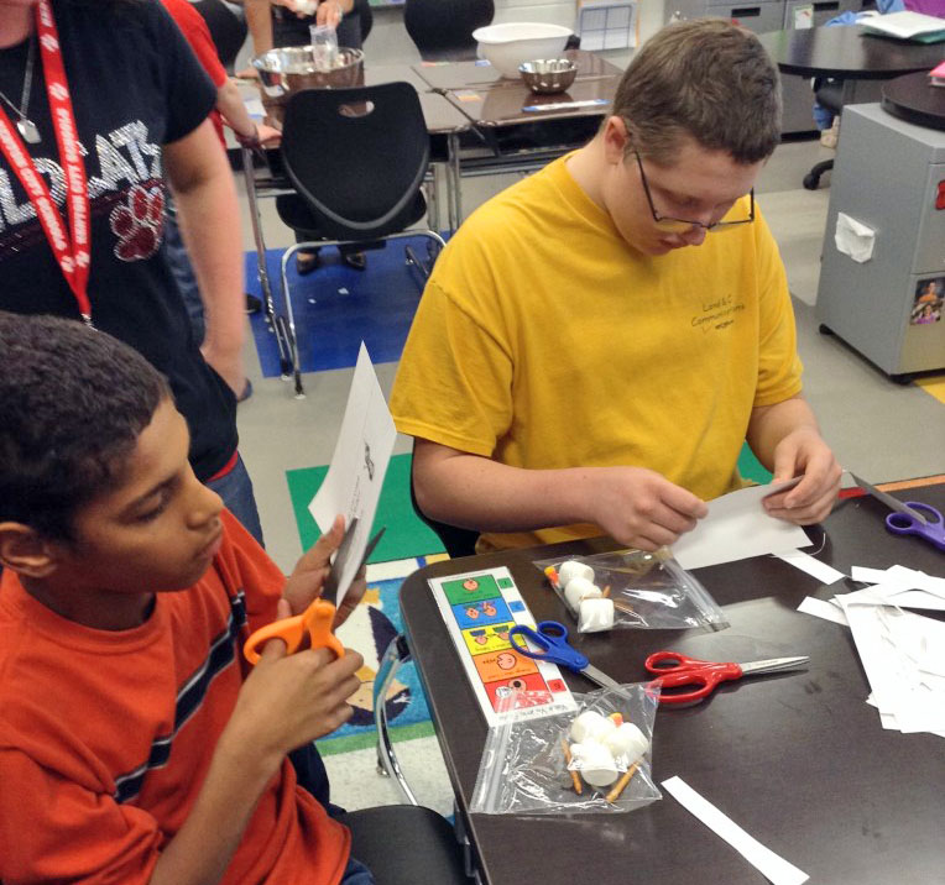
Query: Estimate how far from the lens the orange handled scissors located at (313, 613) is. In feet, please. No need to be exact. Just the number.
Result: 4
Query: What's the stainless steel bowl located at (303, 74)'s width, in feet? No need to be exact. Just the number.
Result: 1
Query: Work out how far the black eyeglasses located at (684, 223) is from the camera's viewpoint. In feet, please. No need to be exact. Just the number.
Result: 6
